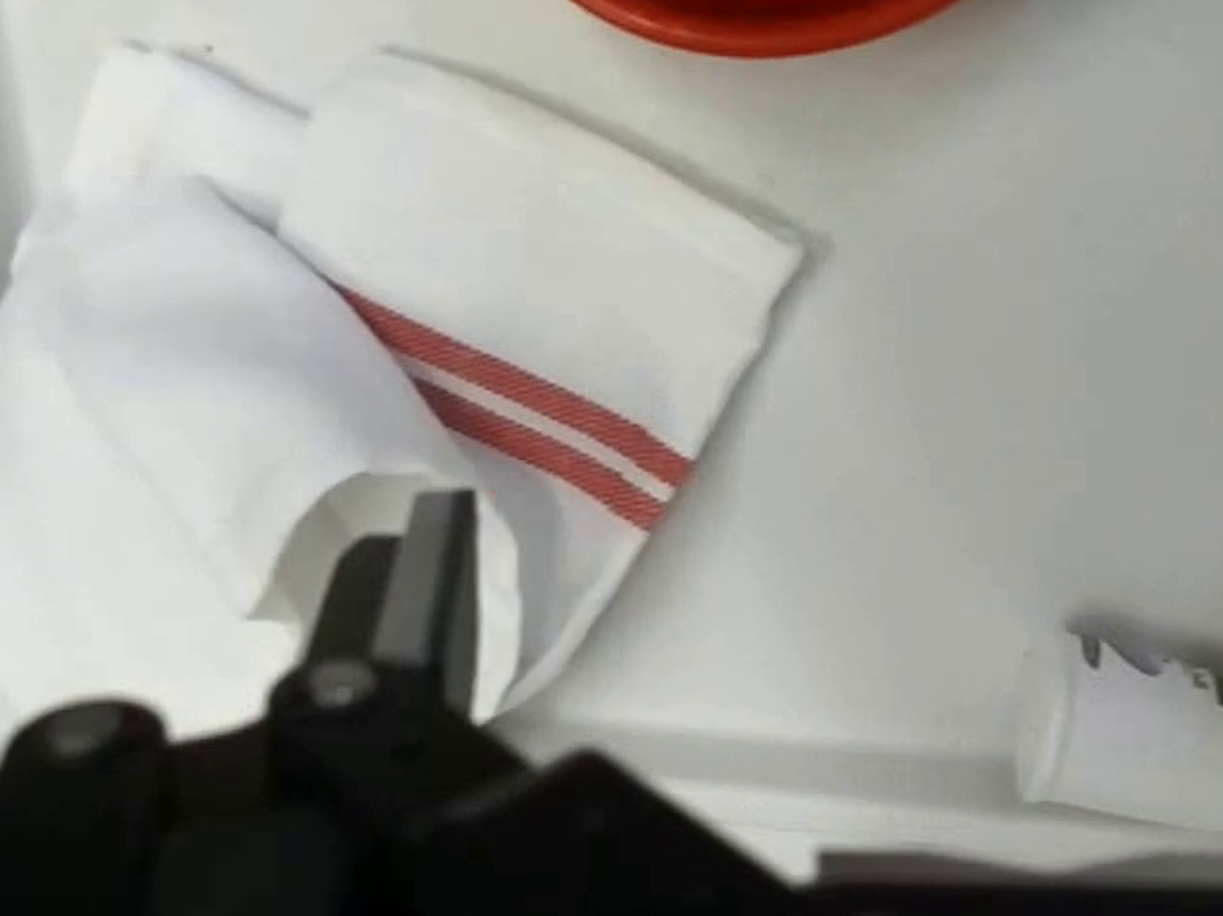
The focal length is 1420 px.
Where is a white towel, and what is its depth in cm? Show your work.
Location: (377, 301)
Endpoints: (11, 283), (626, 569)
Span in the image = √((626 - 11)² + (569 - 283)²) = 678 px
Physical span ≈ 20.5 cm
Depth = focal length · physical span / span in the image = 1420 · 20.5 / 678 = 42.9 cm
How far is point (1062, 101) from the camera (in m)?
0.356
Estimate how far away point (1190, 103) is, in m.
0.347
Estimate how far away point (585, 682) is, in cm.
45.2
